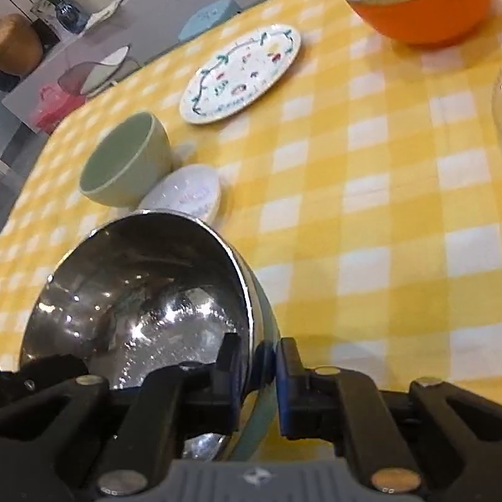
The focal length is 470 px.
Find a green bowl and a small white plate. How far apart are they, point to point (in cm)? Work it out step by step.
Green bowl: pixel (138, 167), depth ≈ 37.7 cm
Small white plate: pixel (190, 190), depth ≈ 38.7 cm
Offset across the image ≈ 4.7 cm
Depth offset = 38.7 - 37.7 = 1.0 cm
Straight-line distance = √(offset across the image² + depth offset²) = √(4.7² + 1.0²) = 4.8 cm
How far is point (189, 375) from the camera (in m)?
0.095
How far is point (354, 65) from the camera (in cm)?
36.7
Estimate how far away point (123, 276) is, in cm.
19.6
